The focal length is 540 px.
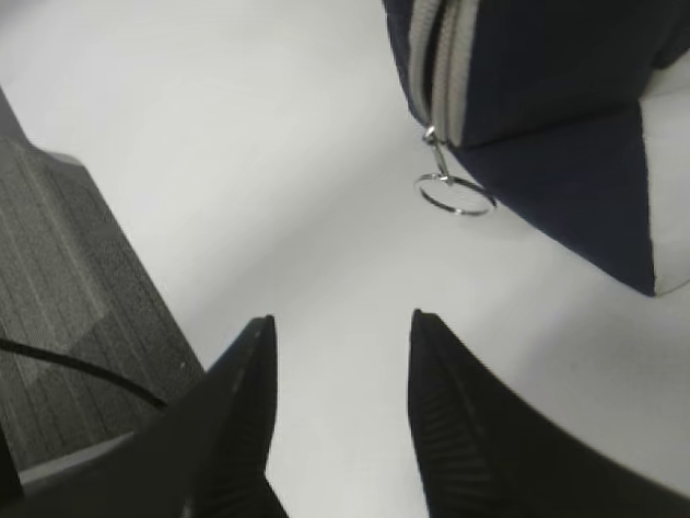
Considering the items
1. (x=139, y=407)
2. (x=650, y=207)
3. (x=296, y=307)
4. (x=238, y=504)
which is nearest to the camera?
(x=238, y=504)

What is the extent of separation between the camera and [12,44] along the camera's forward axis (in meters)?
0.42

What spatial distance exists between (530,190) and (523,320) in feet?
0.20

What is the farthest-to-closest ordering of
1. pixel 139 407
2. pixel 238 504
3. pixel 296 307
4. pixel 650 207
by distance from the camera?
pixel 139 407, pixel 296 307, pixel 650 207, pixel 238 504

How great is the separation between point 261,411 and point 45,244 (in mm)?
1553

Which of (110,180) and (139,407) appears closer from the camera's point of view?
(110,180)

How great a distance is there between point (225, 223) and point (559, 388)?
187 millimetres

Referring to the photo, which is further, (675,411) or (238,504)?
(675,411)

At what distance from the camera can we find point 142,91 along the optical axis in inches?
14.12

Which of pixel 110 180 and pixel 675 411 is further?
pixel 110 180

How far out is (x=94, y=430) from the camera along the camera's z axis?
1.21 m

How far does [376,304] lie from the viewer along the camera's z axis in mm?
259

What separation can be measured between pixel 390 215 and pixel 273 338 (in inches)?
6.71

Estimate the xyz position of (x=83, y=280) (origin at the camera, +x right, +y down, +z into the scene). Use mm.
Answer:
(-653, 54, 1355)

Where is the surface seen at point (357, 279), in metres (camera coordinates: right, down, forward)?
(0.006, 0.010, 0.266)

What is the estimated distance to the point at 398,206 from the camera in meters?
0.27

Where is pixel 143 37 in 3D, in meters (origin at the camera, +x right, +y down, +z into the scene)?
(-0.143, -0.157, 0.378)

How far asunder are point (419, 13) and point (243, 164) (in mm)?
194

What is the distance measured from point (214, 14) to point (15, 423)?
1.26 meters

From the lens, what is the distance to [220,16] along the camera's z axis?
362mm

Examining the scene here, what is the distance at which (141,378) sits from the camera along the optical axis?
1.21 m

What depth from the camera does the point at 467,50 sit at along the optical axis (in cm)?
13.2

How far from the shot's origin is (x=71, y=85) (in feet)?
1.25
